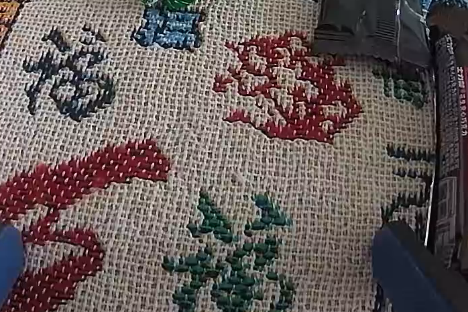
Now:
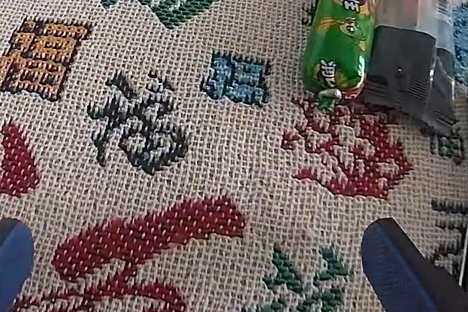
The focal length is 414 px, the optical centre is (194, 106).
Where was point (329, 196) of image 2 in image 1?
[264, 139]
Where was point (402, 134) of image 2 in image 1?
[351, 76]
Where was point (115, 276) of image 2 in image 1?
[38, 222]
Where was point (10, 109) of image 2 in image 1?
out of view
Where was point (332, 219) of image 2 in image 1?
[267, 163]
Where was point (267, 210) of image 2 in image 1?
[193, 153]
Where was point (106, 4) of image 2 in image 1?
out of view
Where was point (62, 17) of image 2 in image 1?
out of view
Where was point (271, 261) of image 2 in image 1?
[197, 207]
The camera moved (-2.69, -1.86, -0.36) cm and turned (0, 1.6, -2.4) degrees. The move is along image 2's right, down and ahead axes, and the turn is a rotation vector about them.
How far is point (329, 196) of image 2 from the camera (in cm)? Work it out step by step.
In image 1: (264, 139)
Lens distortion: too large to triangulate
Depth ≈ 12.8 cm
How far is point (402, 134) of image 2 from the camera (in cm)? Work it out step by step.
In image 1: (351, 76)
Lens distortion: too large to triangulate
Depth ≈ 13.9 cm
